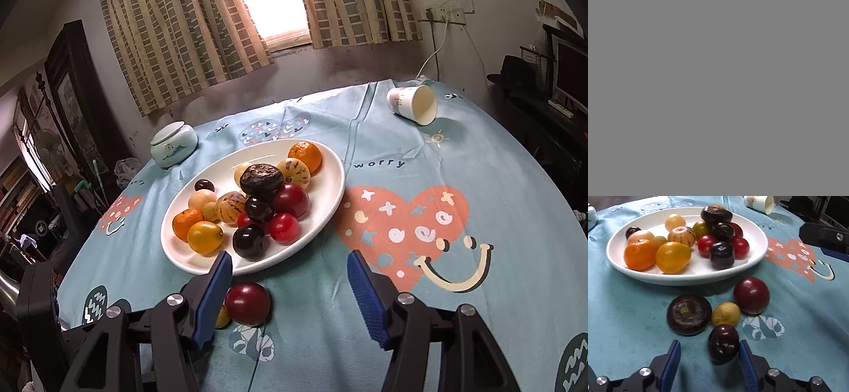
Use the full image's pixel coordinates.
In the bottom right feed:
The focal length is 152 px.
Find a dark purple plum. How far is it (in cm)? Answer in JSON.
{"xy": [723, 344], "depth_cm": 11.0}
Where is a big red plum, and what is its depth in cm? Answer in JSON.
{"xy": [751, 295], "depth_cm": 14.3}
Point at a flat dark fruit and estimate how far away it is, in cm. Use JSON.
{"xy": [689, 314], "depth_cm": 13.3}
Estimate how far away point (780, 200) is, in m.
1.00
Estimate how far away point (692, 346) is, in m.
0.14
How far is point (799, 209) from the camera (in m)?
0.85
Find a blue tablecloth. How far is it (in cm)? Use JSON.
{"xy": [597, 316], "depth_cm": 14.5}
